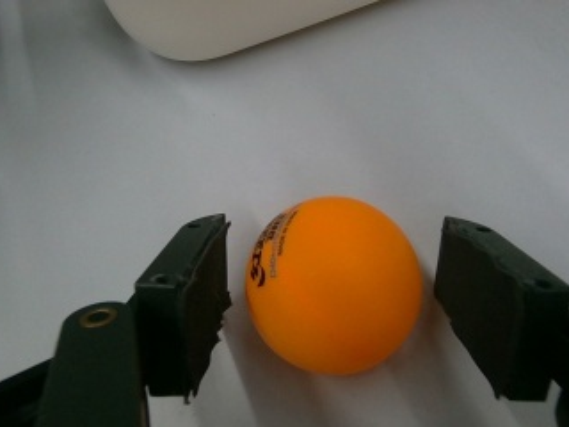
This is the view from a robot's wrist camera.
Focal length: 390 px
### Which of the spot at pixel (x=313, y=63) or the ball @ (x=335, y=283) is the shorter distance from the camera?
ball @ (x=335, y=283)

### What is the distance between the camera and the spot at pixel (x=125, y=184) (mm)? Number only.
135

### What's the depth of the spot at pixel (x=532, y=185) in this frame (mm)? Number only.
120

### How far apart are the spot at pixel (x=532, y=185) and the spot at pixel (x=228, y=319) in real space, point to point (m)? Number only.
0.103

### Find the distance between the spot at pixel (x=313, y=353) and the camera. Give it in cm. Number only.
7.8

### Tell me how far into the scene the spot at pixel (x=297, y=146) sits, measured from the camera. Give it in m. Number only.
0.136

